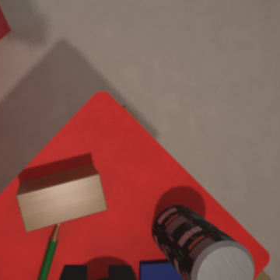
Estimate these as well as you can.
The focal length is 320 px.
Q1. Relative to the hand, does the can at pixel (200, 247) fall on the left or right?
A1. Right

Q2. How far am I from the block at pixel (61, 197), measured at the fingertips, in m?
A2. 0.206 m

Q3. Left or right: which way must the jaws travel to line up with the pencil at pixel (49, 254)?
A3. Left

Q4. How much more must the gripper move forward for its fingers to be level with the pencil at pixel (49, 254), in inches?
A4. 9.8 in

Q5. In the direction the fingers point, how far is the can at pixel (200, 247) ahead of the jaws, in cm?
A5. 17.4 cm

